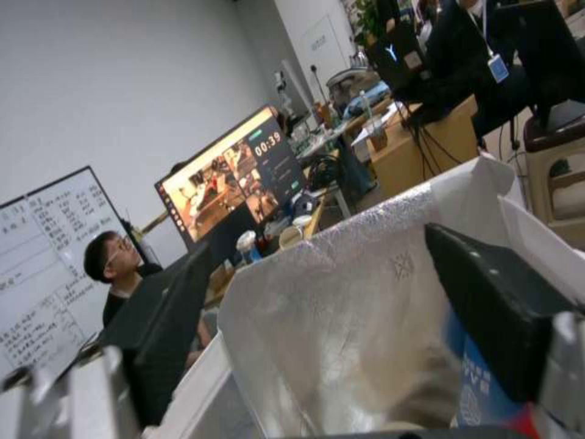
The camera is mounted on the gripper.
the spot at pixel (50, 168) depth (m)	2.2
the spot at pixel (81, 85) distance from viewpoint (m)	2.6
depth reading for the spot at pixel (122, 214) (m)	2.6
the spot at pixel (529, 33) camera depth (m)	1.4
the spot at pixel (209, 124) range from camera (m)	4.0
